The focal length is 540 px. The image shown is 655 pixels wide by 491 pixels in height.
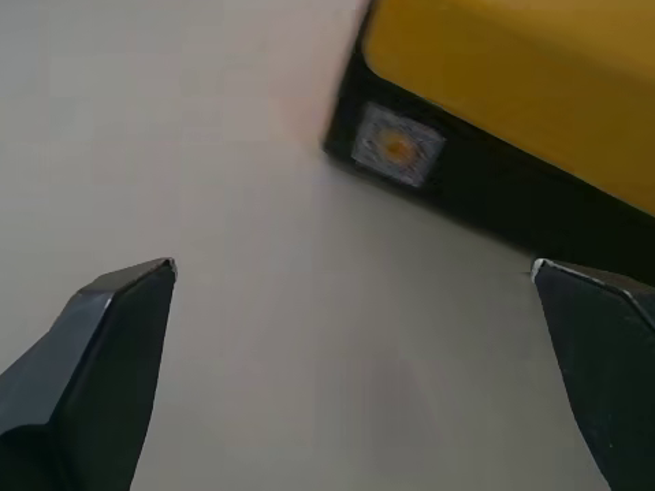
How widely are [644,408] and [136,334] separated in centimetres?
6.9

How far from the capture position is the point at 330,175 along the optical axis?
179 millimetres

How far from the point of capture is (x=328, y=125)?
0.560 ft

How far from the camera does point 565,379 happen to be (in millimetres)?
90

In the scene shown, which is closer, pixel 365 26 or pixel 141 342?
pixel 141 342

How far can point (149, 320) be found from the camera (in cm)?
8.5

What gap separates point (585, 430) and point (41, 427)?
76 millimetres

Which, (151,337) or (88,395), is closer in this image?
(88,395)

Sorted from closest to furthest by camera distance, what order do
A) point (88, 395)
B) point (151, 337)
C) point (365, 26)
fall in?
point (88, 395) < point (151, 337) < point (365, 26)

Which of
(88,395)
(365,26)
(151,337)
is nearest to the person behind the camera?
(88,395)

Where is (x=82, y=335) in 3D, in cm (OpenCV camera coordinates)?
(-3.0, 1.1, 6.6)

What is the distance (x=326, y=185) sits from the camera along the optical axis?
0.176 metres

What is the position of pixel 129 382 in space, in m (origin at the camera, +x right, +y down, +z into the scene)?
(-0.028, 0.019, 0.075)

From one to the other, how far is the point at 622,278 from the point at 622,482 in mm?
29

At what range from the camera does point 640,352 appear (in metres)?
0.070

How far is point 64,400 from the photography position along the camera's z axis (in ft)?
0.192

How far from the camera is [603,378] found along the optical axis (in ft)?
0.257

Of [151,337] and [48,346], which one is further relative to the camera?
[151,337]

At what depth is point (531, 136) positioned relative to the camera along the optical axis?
147mm

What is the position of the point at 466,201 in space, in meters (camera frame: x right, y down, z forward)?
(0.044, -0.014, 0.173)

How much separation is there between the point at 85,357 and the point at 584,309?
72mm

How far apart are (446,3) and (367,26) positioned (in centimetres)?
2.3

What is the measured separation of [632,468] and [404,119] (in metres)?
0.112
